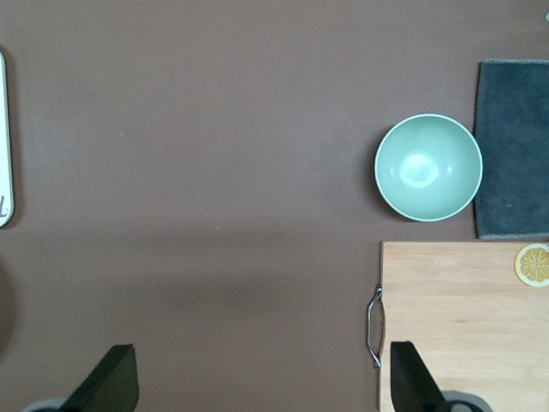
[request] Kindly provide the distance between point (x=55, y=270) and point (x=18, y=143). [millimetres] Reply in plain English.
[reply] Roughly 187 millimetres.
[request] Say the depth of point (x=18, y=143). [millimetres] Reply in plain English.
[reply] About 617 millimetres from the camera.
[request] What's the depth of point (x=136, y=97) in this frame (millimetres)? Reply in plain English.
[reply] About 600 millimetres from the camera.
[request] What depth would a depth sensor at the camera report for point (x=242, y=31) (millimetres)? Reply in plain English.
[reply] 583 millimetres or so.
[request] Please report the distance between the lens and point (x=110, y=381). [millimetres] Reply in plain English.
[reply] I'd say 131 millimetres.
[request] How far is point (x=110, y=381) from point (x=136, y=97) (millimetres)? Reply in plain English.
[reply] I'd say 530 millimetres.
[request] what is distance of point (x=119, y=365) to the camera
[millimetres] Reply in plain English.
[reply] It's 137 millimetres away.
